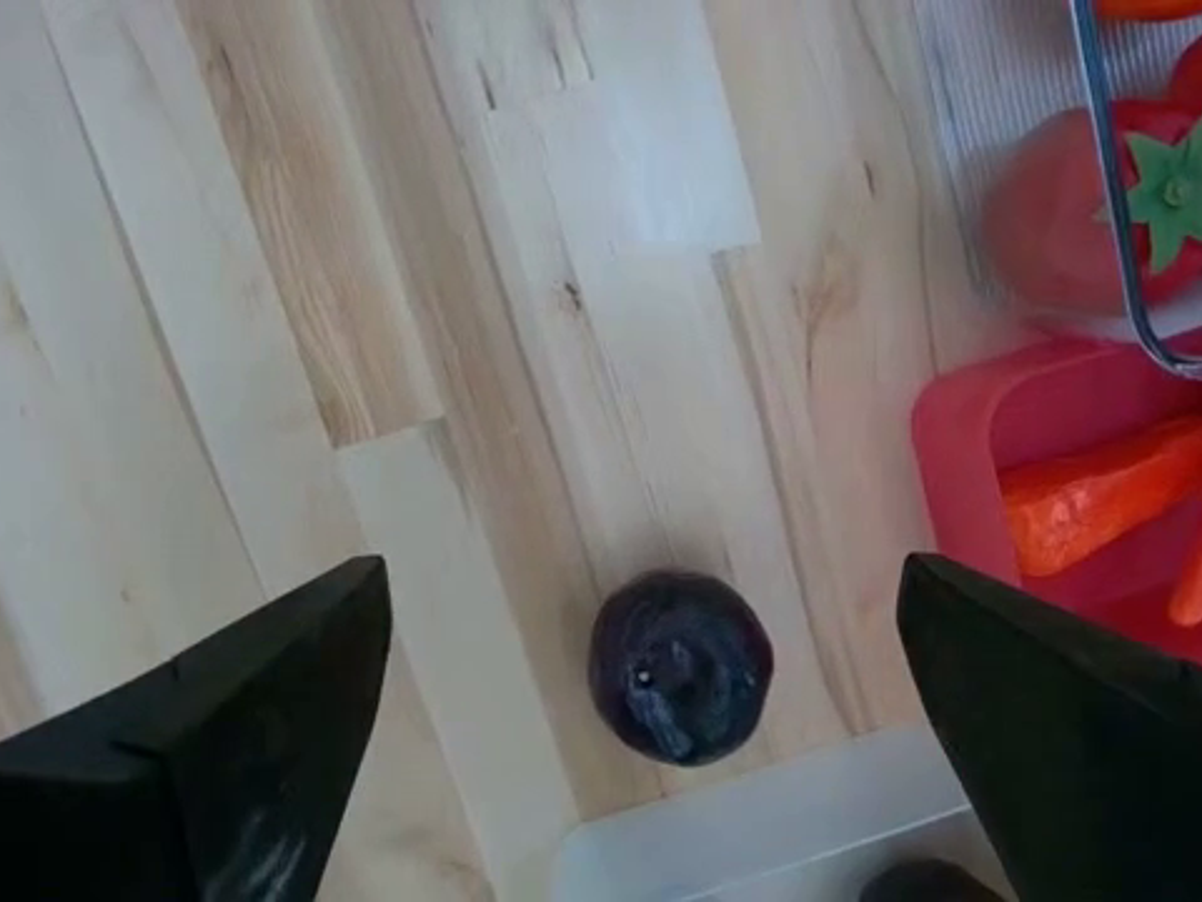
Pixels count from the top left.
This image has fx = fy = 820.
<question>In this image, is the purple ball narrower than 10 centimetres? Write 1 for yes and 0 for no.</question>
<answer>1</answer>
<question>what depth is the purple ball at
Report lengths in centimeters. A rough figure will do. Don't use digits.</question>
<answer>twenty-seven centimetres</answer>
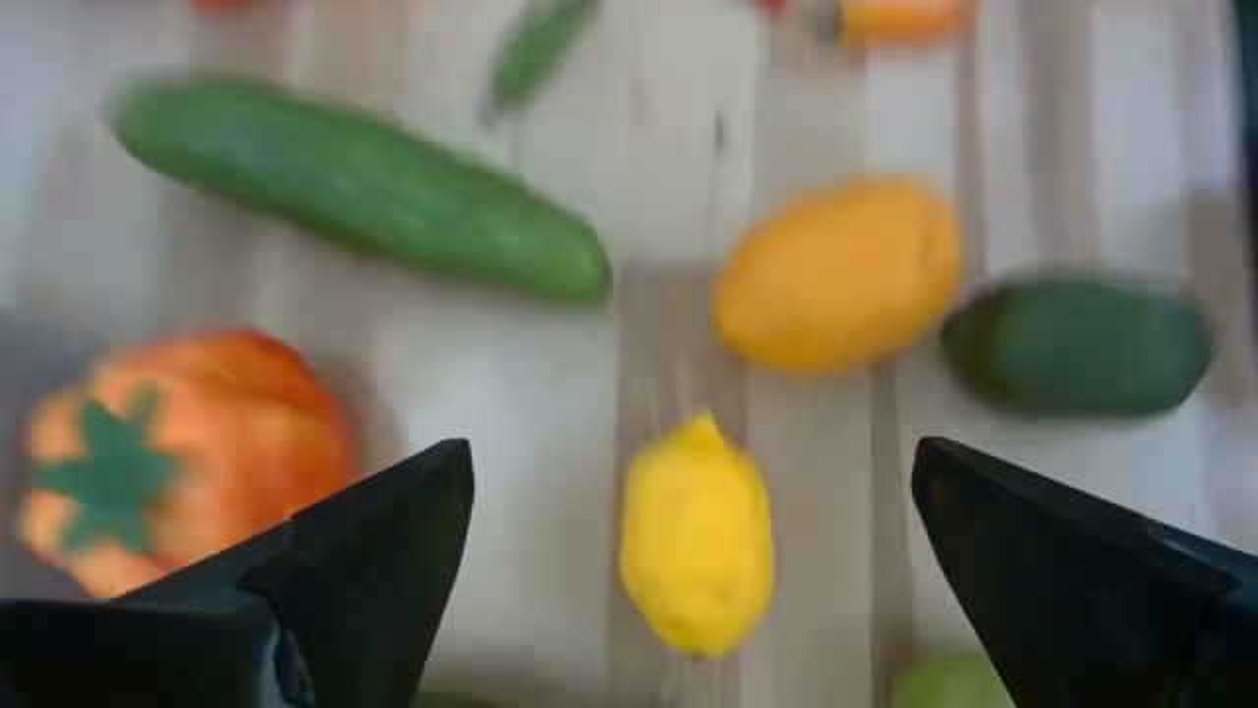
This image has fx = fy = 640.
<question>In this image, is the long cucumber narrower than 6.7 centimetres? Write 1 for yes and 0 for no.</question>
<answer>1</answer>
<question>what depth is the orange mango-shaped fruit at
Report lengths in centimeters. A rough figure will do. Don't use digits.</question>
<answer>eighteen centimetres</answer>
